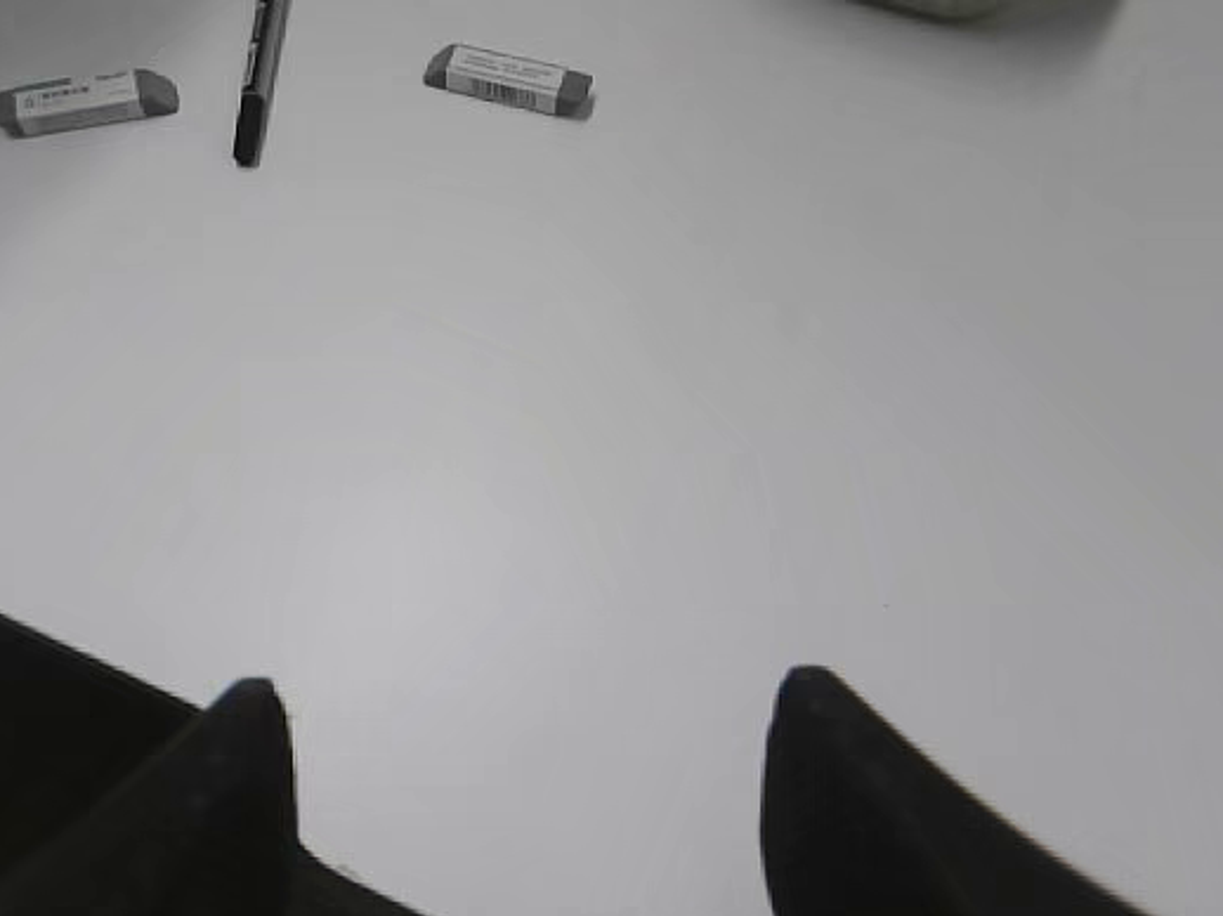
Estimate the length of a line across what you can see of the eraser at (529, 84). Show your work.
Real size ≈ 6.2 cm
Edges: (430, 62), (587, 97)
Size in pixels = √((587 - 430)² + (97 - 62)²) = 161 px
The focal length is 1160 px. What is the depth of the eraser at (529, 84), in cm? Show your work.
Distance = focal length × real size / size in pixels = 1160 × 6.2 / 161 = 44.7 cm
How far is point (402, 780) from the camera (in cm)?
33.1
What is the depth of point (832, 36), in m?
0.464
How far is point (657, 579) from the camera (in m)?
0.360
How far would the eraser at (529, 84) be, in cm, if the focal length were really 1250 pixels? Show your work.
Distance = focal length × real size / size in pixels = 1250 × 6.2 / 161 = 48.1 cm
